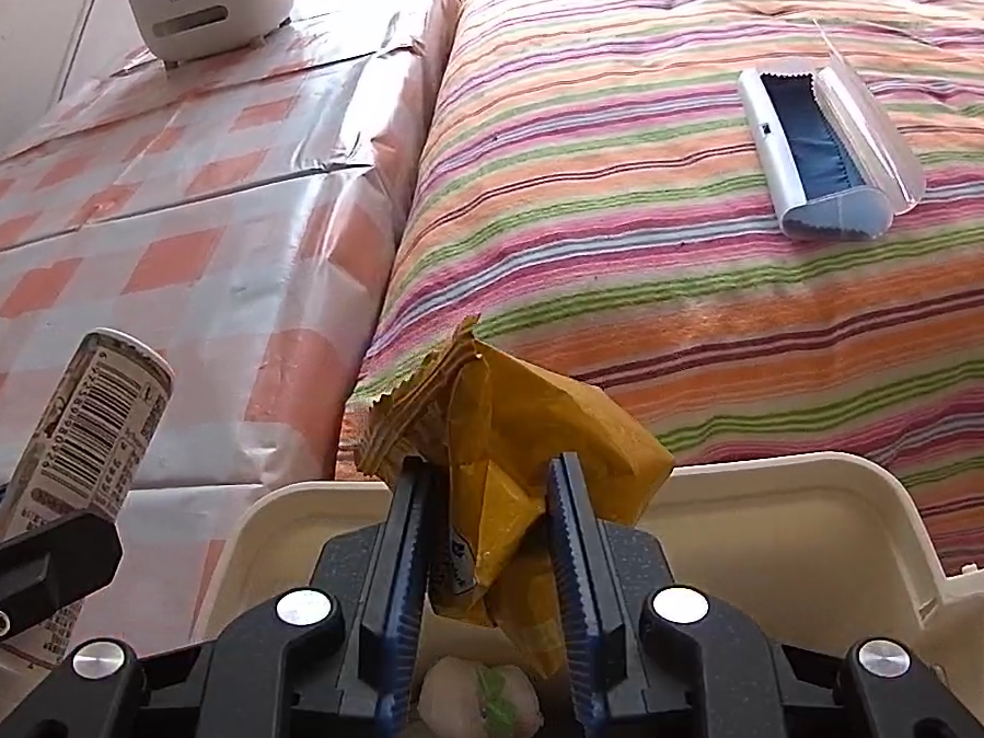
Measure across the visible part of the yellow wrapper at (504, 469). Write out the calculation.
Actual span ~ 4.5 cm
Edge pixels: (431, 599), (558, 375)
Span in the image = sqrt((558 - 431)**2 + (599 - 375)**2) = 257 px
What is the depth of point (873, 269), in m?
0.255
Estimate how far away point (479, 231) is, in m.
0.333
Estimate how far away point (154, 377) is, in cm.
15.4
